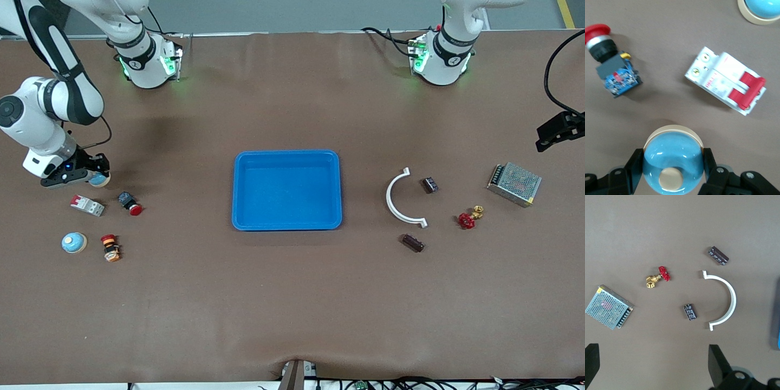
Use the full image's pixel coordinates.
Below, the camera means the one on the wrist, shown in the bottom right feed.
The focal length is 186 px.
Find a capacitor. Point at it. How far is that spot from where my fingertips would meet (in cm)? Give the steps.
Where the fingertips would meet: at (653, 354), depth ≈ 16.4 cm
Capacitor: at (719, 255), depth ≈ 56.0 cm
Forward = object depth − fingertip depth = 56.0 − 16.4 = 39.6 cm
Right of the fingertips ≈ 17.3 cm
Down from the fingertips ≈ -14.9 cm
Straight-line distance = √(forward² + right² + down²) = √(39.6² + 17.3² + (-14.9)²) = 45.7 cm
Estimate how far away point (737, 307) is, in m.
0.611
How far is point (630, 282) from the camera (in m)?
0.611
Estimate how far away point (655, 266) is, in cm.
59.8
